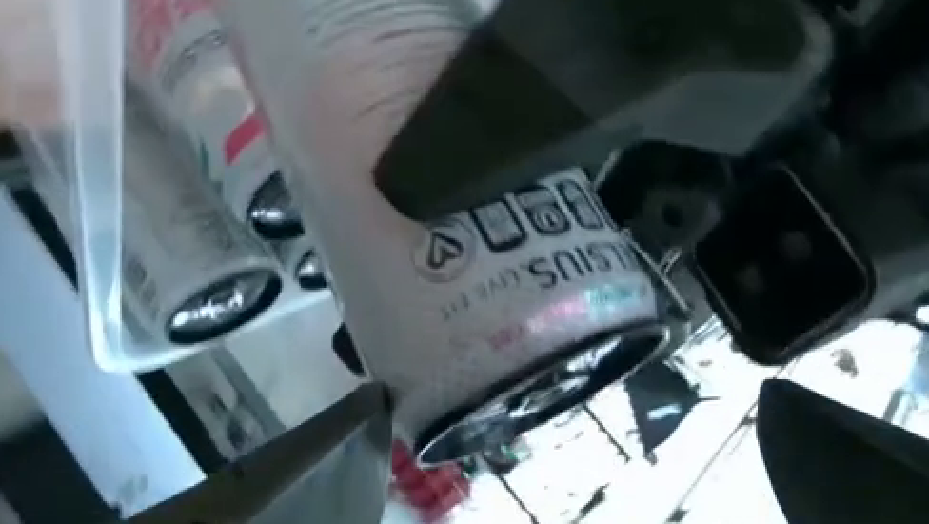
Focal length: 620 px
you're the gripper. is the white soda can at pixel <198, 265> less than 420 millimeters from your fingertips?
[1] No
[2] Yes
2
